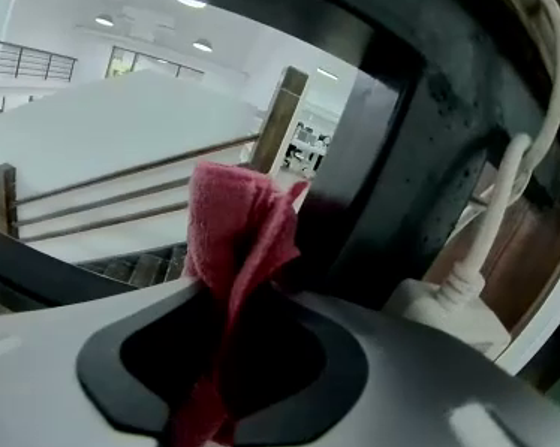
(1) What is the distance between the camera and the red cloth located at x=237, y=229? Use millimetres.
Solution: 100
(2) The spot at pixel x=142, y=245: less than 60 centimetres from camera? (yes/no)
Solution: no
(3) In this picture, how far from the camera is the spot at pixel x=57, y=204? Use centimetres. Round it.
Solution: 113
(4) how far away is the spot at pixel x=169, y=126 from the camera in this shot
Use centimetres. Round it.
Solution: 111
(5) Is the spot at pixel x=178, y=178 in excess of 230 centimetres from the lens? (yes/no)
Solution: no
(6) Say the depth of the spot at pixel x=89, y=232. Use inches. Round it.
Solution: 50
